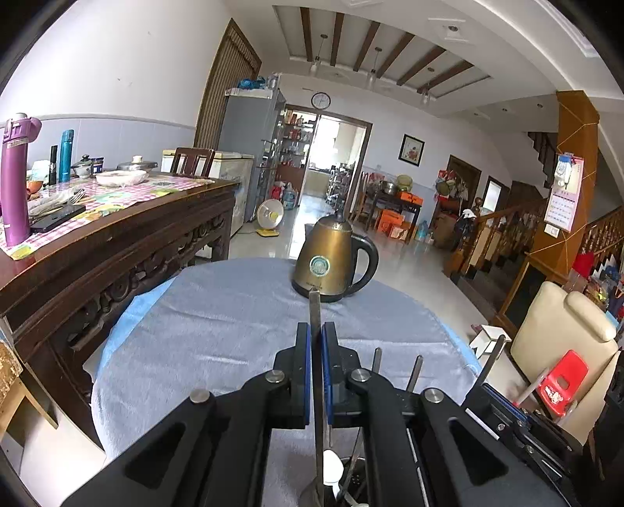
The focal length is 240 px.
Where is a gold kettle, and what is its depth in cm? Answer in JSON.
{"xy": [328, 257], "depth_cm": 60.8}
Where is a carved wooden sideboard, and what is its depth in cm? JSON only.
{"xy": [150, 241], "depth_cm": 46.6}
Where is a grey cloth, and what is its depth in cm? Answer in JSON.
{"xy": [217, 328], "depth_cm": 45.7}
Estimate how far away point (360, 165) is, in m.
4.481
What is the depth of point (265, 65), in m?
3.071
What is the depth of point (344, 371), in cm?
8.8
